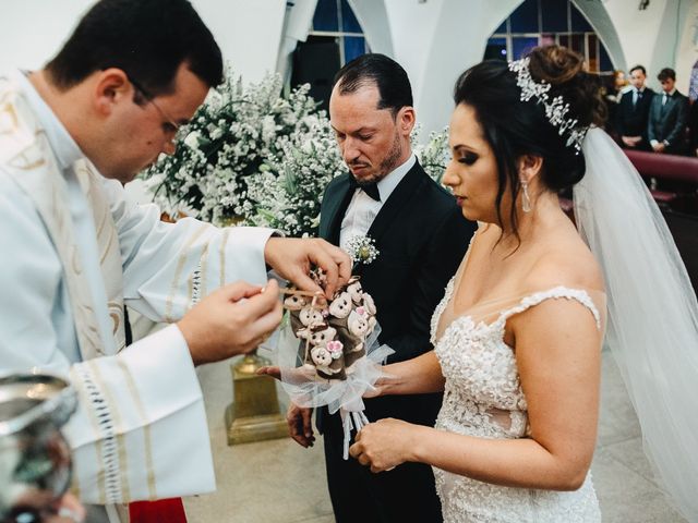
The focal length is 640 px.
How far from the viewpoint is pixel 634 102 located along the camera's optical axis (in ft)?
35.8

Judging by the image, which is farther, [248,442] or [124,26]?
[248,442]

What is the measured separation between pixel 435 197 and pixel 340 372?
2.79 feet

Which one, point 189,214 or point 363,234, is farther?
point 189,214

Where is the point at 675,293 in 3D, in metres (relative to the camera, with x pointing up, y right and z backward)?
(-0.10, 0.97, -1.90)

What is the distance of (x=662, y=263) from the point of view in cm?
190

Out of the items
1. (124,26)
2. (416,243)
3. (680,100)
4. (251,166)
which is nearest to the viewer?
(124,26)

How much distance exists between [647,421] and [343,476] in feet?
3.68

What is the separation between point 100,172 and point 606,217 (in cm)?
137

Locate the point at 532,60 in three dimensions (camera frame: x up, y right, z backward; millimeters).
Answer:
(514, 470, -1643)

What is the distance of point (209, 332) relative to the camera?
1.25 meters

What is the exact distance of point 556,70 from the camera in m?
1.61

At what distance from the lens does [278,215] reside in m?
2.88

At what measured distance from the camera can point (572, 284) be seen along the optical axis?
1488 millimetres

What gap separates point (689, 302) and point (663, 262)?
0.17 m

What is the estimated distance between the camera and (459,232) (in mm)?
2279

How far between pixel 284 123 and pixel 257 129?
195 mm

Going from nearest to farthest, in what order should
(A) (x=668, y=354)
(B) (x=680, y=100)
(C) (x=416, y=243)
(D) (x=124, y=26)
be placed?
(D) (x=124, y=26), (A) (x=668, y=354), (C) (x=416, y=243), (B) (x=680, y=100)

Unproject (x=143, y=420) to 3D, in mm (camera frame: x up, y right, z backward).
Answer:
(-293, -379, -1186)

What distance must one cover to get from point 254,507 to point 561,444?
2503 mm

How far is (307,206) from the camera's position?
2.87 m

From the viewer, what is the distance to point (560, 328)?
1.43 meters

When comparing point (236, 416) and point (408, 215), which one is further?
point (236, 416)
